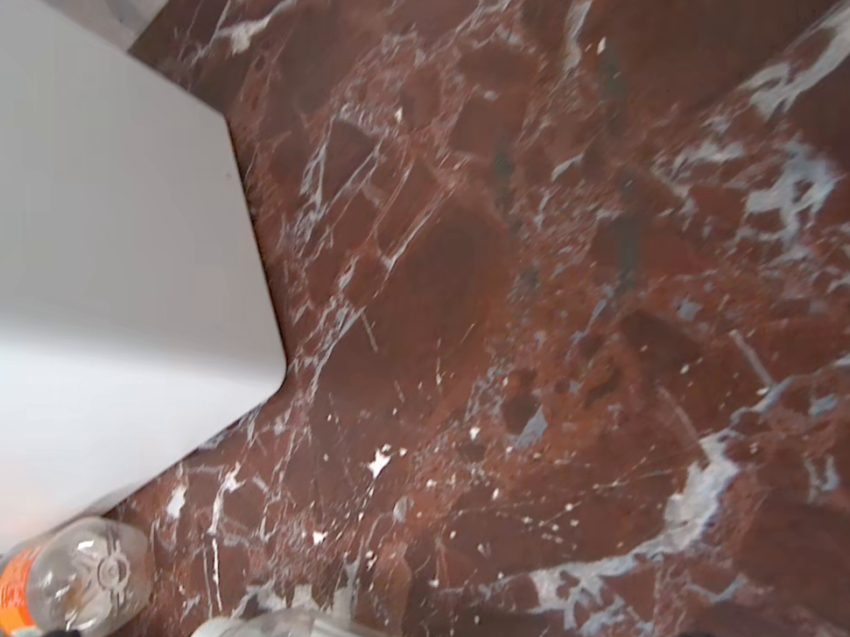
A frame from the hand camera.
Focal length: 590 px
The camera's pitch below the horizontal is 56 deg.
